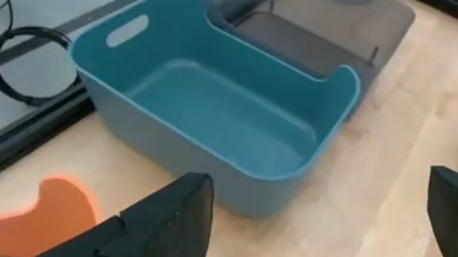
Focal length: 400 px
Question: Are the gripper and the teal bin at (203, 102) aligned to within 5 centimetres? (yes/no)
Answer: no

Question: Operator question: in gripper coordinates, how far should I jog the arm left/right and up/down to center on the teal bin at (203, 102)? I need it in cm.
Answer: left: 8.6, down: 6.6

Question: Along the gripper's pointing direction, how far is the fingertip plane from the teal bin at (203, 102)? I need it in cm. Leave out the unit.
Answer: 26.2

